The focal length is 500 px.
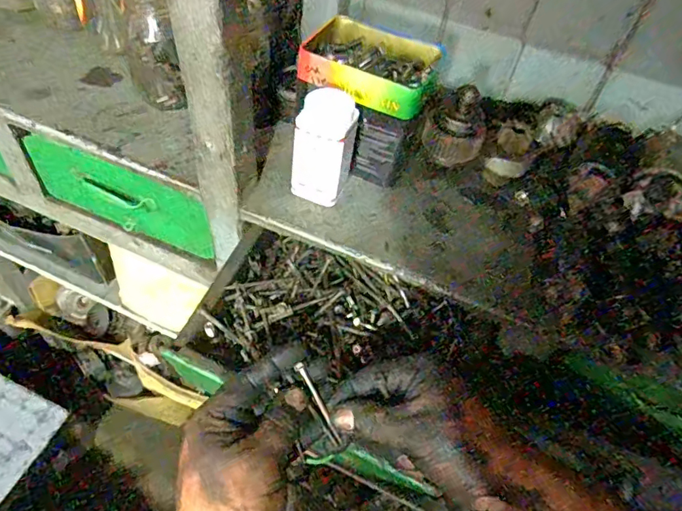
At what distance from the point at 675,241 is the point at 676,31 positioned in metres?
0.197

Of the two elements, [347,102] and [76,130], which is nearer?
[347,102]

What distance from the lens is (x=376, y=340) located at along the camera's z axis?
472 millimetres

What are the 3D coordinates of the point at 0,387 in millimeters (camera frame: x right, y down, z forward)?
(-710, 275, 1015)

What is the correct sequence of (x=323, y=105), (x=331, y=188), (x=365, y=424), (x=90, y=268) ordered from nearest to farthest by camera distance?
(x=365, y=424) < (x=323, y=105) < (x=331, y=188) < (x=90, y=268)

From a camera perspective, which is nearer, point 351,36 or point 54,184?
point 351,36

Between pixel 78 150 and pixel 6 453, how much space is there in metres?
0.716

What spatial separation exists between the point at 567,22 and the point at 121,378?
45.99 inches

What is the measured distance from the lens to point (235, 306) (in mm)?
484

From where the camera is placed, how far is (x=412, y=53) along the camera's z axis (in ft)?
1.632

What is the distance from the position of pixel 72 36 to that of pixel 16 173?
193 mm

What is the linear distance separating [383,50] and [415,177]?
0.437ft

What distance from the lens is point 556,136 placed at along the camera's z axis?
0.537 metres

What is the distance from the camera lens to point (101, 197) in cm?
59.0

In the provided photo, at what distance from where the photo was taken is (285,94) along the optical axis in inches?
21.69

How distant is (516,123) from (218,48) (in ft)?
1.027

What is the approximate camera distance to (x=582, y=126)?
0.539m

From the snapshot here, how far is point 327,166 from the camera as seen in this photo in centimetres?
46.7

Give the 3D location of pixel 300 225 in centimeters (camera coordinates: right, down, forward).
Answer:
(-3.9, -3.0, 48.2)

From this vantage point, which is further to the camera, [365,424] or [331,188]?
[331,188]

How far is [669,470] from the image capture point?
0.504m

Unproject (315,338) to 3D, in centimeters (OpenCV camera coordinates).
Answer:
(-2.5, 7.8, 47.0)

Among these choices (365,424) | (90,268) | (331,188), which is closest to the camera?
(365,424)
